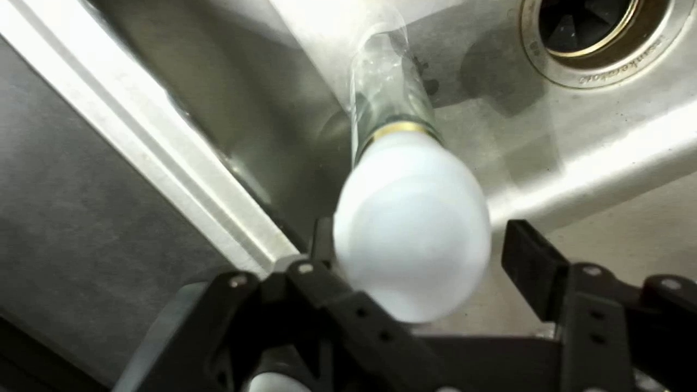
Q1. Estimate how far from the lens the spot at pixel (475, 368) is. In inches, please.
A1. About 3.3 inches.

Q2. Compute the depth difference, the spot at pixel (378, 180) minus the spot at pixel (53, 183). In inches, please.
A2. About -4.3 inches.

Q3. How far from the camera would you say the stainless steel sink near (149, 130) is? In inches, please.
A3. About 8.1 inches.

